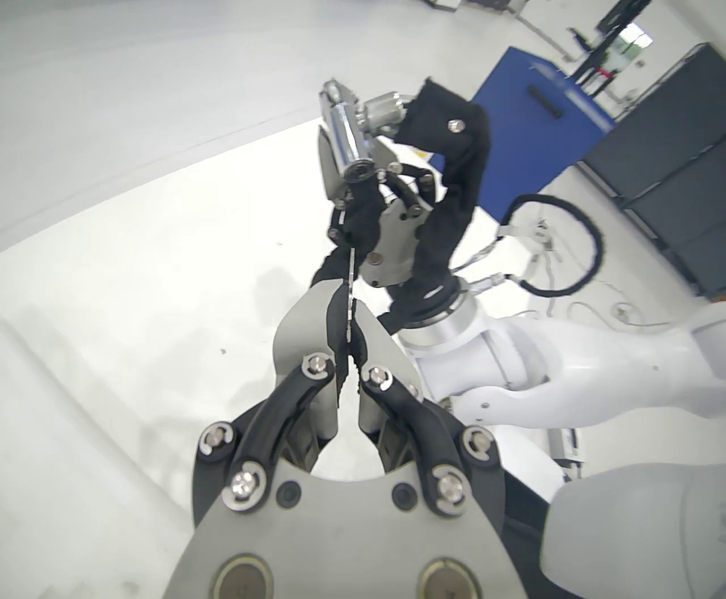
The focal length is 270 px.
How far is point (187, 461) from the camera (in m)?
0.243
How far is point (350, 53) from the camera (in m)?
2.252
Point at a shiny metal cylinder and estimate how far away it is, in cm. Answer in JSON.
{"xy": [351, 155], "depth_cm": 13.2}
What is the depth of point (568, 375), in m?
0.213
